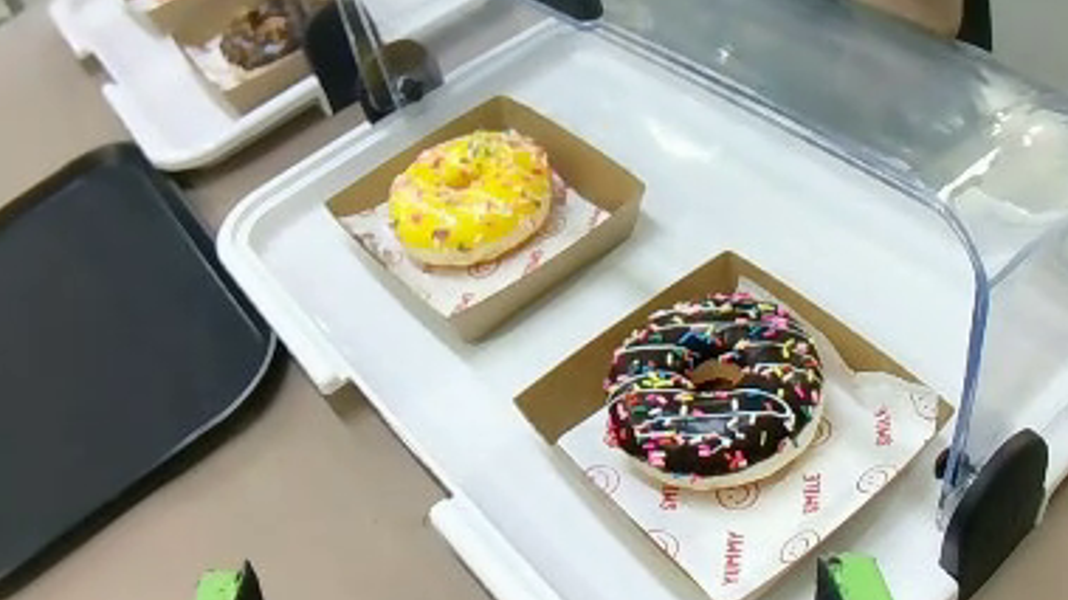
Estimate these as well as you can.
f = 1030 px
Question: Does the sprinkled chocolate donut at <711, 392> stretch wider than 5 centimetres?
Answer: yep

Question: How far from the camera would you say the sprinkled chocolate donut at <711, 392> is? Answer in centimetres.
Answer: roughly 40.9 centimetres

